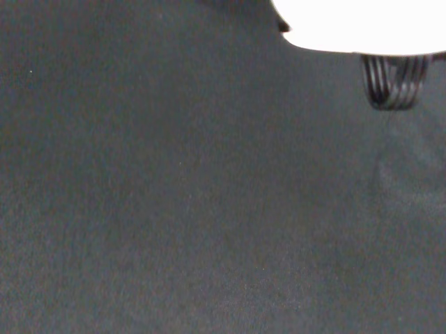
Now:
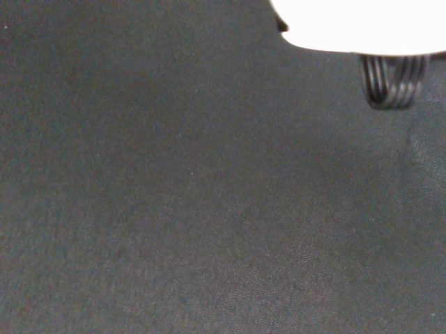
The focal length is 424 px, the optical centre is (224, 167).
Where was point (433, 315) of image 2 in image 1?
[400, 319]
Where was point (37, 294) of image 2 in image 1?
[56, 303]
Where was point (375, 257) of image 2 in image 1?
[349, 269]
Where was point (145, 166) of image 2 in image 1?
[150, 191]
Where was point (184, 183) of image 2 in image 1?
[183, 205]
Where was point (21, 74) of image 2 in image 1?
[43, 111]
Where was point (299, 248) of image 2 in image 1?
[283, 261]
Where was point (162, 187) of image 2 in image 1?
[164, 209]
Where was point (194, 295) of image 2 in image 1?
[192, 303]
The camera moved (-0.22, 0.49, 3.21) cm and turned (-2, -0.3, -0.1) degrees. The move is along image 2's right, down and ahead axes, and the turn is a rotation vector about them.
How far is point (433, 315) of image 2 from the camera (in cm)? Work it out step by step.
Match in image 1: (400, 319)
Lens distortion: small
Without the rotation = (400, 319) rotated by (2, 0.3, 0.1) degrees = (400, 303)
Parallax in x = 400 - 433 = -33 px
Pixels from centre = 400 - 224 = 176 px
Depth = (focal length * move right - pixels from centre * move ahead) / parallax = (424 * (-0.22) - 176 * 3.21) / (-33) = (-93.28 - 564.96) / (-33) = -658.24 / (-33) = 19.9 cm
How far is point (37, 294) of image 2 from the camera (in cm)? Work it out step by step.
Match in image 1: (56, 303)
Lens distortion: small
Without the rotation = (56, 303) rotated by (2, 0.3, 0.1) degrees = (60, 286)
Parallax in x = 60 - 37 = 23 px
Pixels from centre = 60 - 224 = -164 px
Depth = (focal length * move right - pixels from centre * move ahead) / parallax = (424 * (-0.22) - (-164) * 3.21) / 23 = (-93.28 - (-526.44)) / 23 = 433.16 / 23 = 18.8 cm
